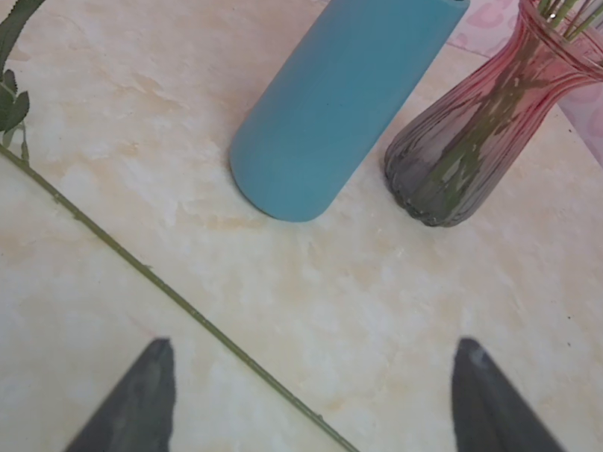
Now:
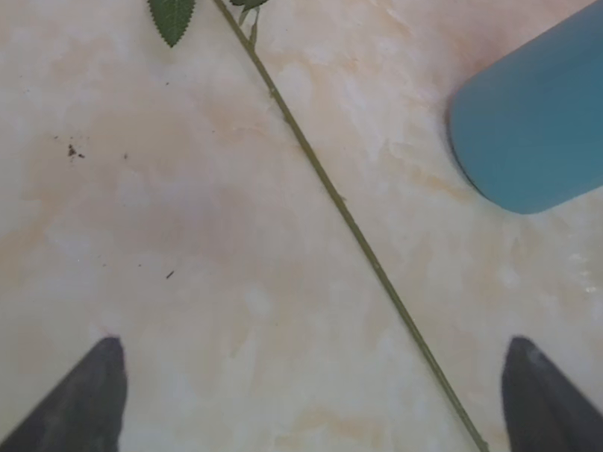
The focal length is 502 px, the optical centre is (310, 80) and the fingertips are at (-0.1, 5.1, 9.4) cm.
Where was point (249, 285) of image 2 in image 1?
[71, 379]
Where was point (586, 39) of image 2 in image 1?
[299, 71]
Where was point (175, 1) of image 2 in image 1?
out of view
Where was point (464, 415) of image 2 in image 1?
[298, 402]
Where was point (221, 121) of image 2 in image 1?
[9, 242]
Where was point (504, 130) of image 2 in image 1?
[269, 159]
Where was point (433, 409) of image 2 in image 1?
[271, 411]
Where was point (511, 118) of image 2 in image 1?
[271, 147]
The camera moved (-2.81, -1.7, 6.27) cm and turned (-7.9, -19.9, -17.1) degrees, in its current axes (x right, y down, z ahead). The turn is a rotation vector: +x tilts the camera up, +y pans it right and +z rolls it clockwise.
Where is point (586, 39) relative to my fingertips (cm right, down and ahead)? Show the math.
Match in image 1: (299, 71)
Lens distortion: small
Without the rotation = (299, 71) rotated by (7.9, 19.9, 17.1) degrees = (492, 23)
Shift in x = 492 - 586 = -94 px
Pixels from centre = 492 - 310 = 182 px
Depth = (focal length * move right - pixels from centre * move ahead) / shift = (502 * (-2.81) - 182 * 6.27) / (-94) = (-1410.62 - 1141.14) / (-94) = -2551.76 / (-94) = 27.1 cm
Right of the camera ~ 15.0 cm
Down from the camera ~ -2.1 cm
From the fingertips = (right, down, depth) - fingertips = (15.0, -2.1, 27.1) - (-0.1, 5.1, 9.4) = (15.1, -7.2, 17.7) cm
Would the fingertips close on that exact spot? no
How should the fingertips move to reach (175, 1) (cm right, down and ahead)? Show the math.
Match in image 1: out of view, so can't triangulate
Estimated depth ~ 28.6 cm
Right of the camera ~ -7.7 cm
Down from the camera ~ -4.2 cm
From the fingertips = (right, down, depth) - fingertips = (-7.7, -4.2, 28.6) - (-0.1, 5.1, 9.4) = (-7.6, -9.3, 19.2) cm
Would the fingertips close on that exact spot? no
